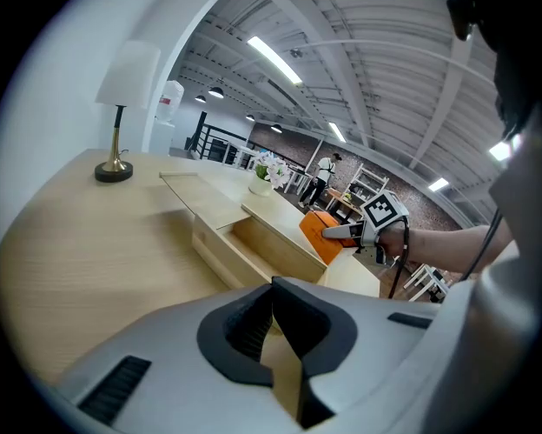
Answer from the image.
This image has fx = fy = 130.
What's the camera's distance to pixel <343, 177>? Roughly is fine.
Pixel <343, 177> is at a depth of 421 cm.
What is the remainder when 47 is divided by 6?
The remainder is 5
Determine the distance from the orange tissue pack at <317, 237> to pixel <343, 177>. Roughly is fine.
The actual distance between the orange tissue pack at <317, 237> and pixel <343, 177> is close to 481 cm.
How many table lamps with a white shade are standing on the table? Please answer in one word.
One
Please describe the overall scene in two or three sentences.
The view is a wide-angle image from a gripper with dark jaws, facing a pale wooden tabletop with an open wooden compartment, a lamp and a potted plant. On the right, an arm extends towards another gripper that bears a black-and-white marker and holds an orange object. Behind the table is a large room with a white beamed ceiling, a brick wall and a person standing in the background.
Estimate the distance between the camera and pixel <229, 111>. Roughly is fine.
The estimated depth of pixel <229, 111> from the camera is 432 cm.
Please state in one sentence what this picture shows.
A wrist or gripper camera looks over a light wooden table bearing an open wooden box, a lamp and a potted plant, while a hand-held device grips an orange object.
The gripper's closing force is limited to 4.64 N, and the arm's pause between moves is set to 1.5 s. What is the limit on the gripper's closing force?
4.64 N
What's the z-distance of the wooden box at <252, 247> from the camera? Roughly is fine.
Looking through the camera, the wooden box at <252, 247> is about 29 cm away.
